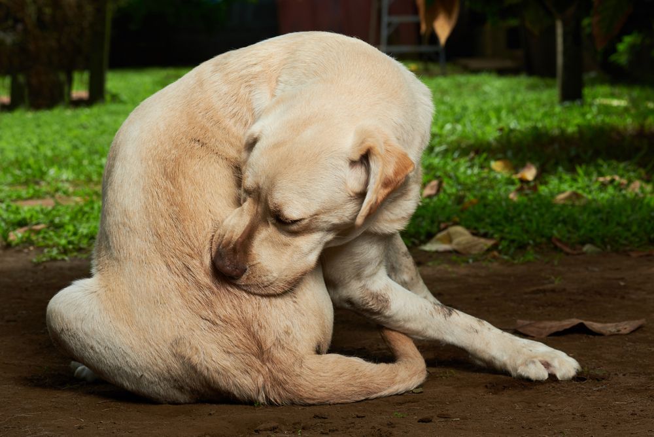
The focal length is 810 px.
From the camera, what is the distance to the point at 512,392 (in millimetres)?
3068

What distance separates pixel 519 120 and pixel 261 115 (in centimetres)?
615

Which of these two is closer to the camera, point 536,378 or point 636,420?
point 636,420

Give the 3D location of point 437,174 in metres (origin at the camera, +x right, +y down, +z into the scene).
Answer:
(0.92, -0.36, 6.79)

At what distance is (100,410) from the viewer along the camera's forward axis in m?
2.93

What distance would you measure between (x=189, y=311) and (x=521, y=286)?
2.27 metres

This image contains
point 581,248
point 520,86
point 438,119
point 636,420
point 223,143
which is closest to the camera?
point 636,420

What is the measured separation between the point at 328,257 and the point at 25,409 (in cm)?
122

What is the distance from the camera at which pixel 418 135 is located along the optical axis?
3.19 metres

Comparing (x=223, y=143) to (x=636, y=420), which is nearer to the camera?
(x=636, y=420)

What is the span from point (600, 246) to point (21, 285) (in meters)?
3.56

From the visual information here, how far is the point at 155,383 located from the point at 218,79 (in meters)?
1.17

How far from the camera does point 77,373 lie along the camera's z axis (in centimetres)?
340

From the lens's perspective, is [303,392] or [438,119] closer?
[303,392]

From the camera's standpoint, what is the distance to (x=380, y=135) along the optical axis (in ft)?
9.44

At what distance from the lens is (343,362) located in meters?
2.93

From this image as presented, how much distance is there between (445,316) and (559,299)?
116 centimetres

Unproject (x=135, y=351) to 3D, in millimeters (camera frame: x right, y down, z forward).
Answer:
(-681, 474, 2900)

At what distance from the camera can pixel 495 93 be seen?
37.0 feet

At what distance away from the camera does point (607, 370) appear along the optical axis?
3.22 m

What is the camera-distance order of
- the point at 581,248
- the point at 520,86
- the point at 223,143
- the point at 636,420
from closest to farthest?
the point at 636,420
the point at 223,143
the point at 581,248
the point at 520,86

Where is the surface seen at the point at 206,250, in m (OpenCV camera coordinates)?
(-0.43, 0.11, 2.92)

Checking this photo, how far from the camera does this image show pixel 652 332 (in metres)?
3.70
